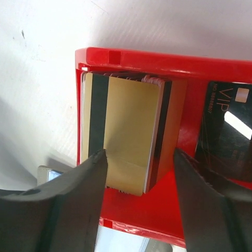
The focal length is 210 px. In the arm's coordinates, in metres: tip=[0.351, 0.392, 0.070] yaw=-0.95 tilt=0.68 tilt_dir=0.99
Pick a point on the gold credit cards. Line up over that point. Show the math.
Gold credit cards: pixel (131, 121)
Where the gripper would land: (140, 152)
Error right in the picture ≈ 0.000 m
Error up in the picture ≈ 0.027 m
Picture right, in the arm's axes = (cos(yaw), sin(yaw)) = (cos(-0.95), sin(-0.95)) = (0.582, -0.813)
Picture up, in the arm's axes = (-sin(yaw), cos(yaw)) = (0.813, 0.582)
Move = error right × picture right + error up × picture up = 0.000 × (0.582, -0.813) + 0.027 × (0.813, 0.582) = (0.022, 0.016) m
Goal = tip + move = (0.351, 0.392) + (0.022, 0.016) = (0.373, 0.408) m
Distance to move = √(0.022² + 0.016²) = 0.027 m
Lined up before the move (within 0.02 m)? 0.027 ≥ 0.02, so no
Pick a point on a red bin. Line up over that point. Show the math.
Red bin: pixel (194, 65)
Where the gripper would land: (140, 152)
Error right in the picture ≈ 0.036 m
Error up in the picture ≈ 0.059 m
Picture right, in the arm's axes = (cos(yaw), sin(yaw)) = (cos(-0.95), sin(-0.95)) = (0.582, -0.813)
Picture up, in the arm's axes = (-sin(yaw), cos(yaw)) = (0.813, 0.582)
Move = error right × picture right + error up × picture up = 0.036 × (0.582, -0.813) + 0.059 × (0.813, 0.582) = (0.069, 0.005) m
Goal = tip + move = (0.351, 0.392) + (0.069, 0.005) = (0.420, 0.397) m
Distance to move = √(0.069² + 0.005²) = 0.069 m
Lined up before the move (within 0.02 m)? 0.069 ≥ 0.02, so no
